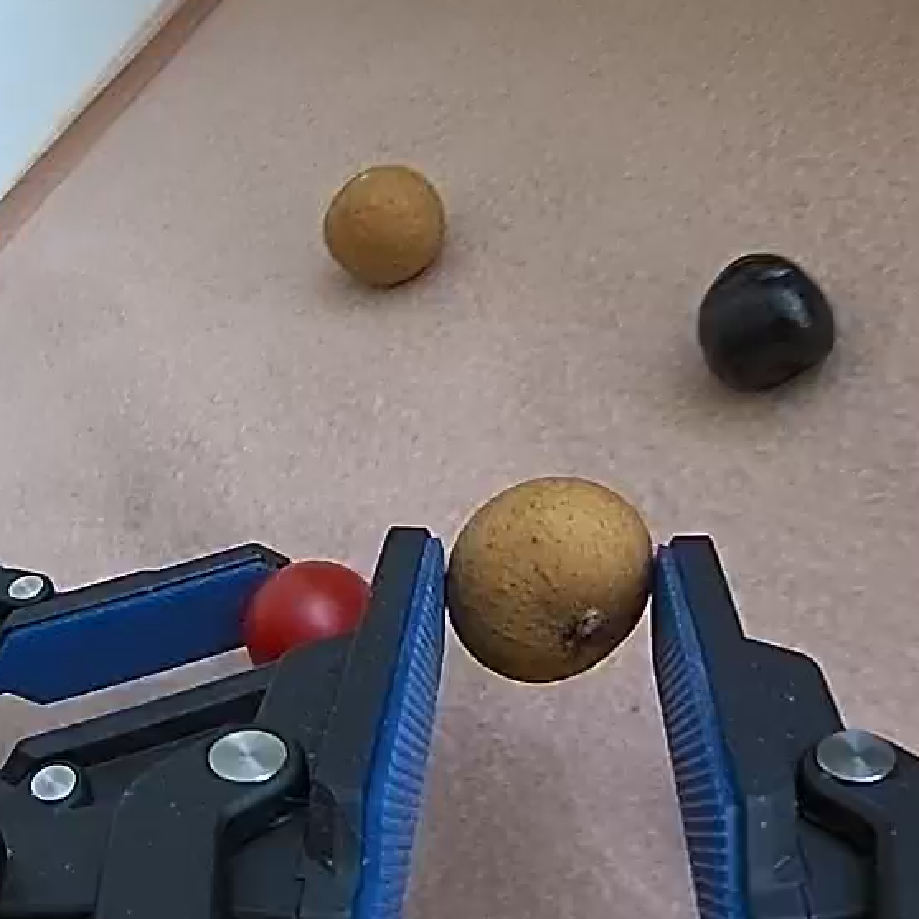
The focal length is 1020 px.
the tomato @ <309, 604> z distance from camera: 0.16 m
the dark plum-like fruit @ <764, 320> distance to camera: 0.17 m
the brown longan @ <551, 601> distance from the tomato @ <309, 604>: 0.06 m
